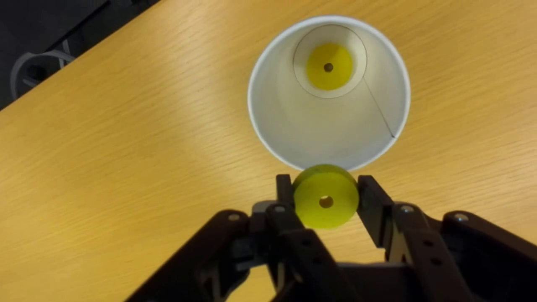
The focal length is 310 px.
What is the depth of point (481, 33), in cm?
23.1
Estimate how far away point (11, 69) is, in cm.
131.9
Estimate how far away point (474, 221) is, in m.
0.116
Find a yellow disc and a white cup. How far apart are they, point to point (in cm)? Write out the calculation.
Yellow disc: at (329, 65), depth ≈ 26.0 cm
White cup: at (334, 125), depth ≈ 23.9 cm
Offset in the image plane ≈ 5.2 cm
Depth offset = 26.0 − 23.9 = 2.1 cm
Distance = √(offset in the image plane² + depth offset²) = √(5.2² + 2.1²) = 5.6 cm
